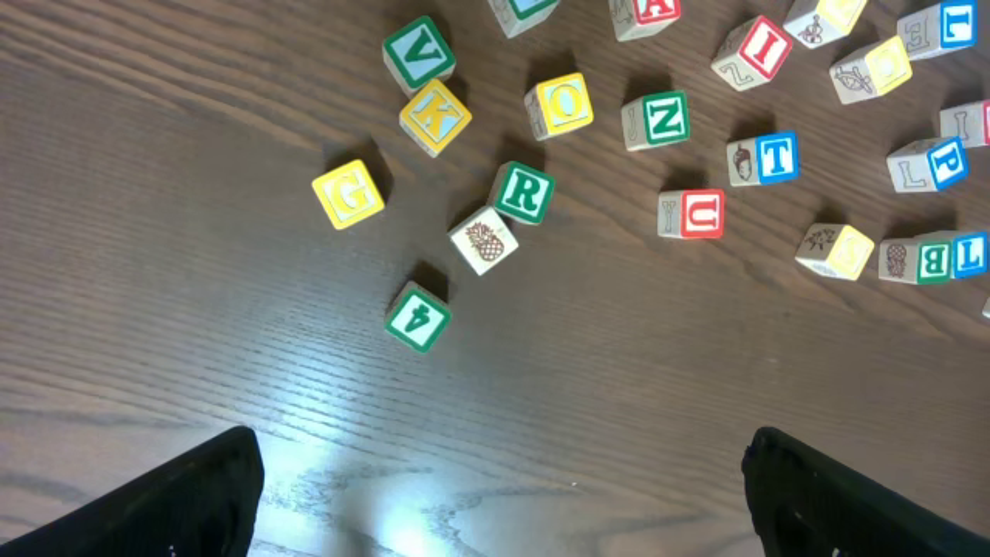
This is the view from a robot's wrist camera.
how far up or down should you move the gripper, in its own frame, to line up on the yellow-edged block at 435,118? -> 1.2 in up.
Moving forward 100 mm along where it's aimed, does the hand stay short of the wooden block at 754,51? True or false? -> True.
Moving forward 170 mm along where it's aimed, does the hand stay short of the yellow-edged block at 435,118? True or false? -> True.
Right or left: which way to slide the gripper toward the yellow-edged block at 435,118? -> Left.
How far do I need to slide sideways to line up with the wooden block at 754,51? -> 6.3 in to the right.
